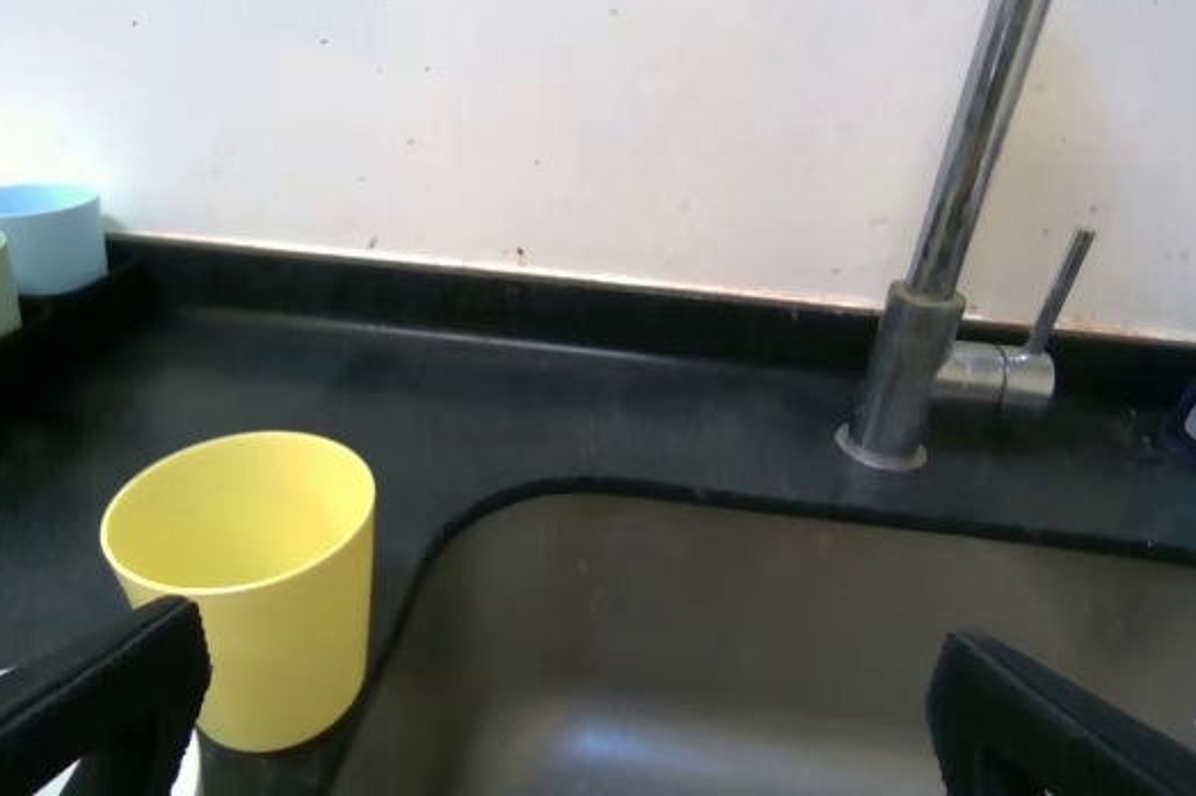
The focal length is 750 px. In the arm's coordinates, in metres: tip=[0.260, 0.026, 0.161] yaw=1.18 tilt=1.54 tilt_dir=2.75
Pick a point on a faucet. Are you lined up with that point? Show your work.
Faucet: at (963, 225)
Where the gripper would land if it went straight down: below the picture
Offset right in the picture ~ 0.188 m
Offset up in the picture ~ 0.287 m
Picture right, in the arm's axes = (cos(yaw), sin(yaw)) = (cos(1.18), sin(1.18)) = (0.381, 0.925)
Picture up, in the arm's axes = (-sin(yaw), cos(yaw)) = (-0.925, 0.381)
Move = offset right * picture right + offset up * picture up = 0.188 * (0.381, 0.925) + 0.287 * (-0.925, 0.381) = (-0.194, 0.283) m
New position = tip + move = (0.260, 0.026) + (-0.194, 0.283) = (0.066, 0.309) m
Distance to move = sqrt((-0.194)**2 + 0.283**2) = 0.343 m
Lined up (within 0.02 m)? 0.343 >= 0.02, so no
